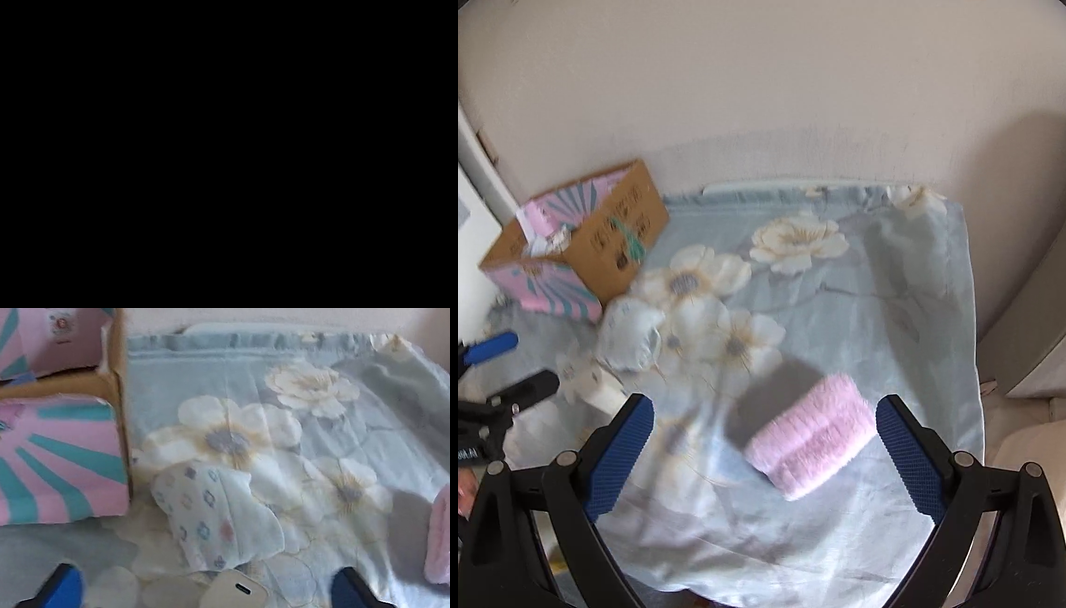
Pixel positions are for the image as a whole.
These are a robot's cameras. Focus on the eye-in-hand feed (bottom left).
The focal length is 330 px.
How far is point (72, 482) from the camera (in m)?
0.184
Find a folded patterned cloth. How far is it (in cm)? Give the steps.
Pixel: (218, 515)
Edge pixels: (191, 460), (244, 564)
Size in the image = sqrt((244 - 191)^2 + (564 - 460)^2) = 117 px
Real size ≈ 6.9 cm
Depth = focal length * real size / size in the image = 330 * 6.9 / 117 = 19.5 cm
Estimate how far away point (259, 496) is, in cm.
23.3
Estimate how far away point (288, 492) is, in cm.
23.8
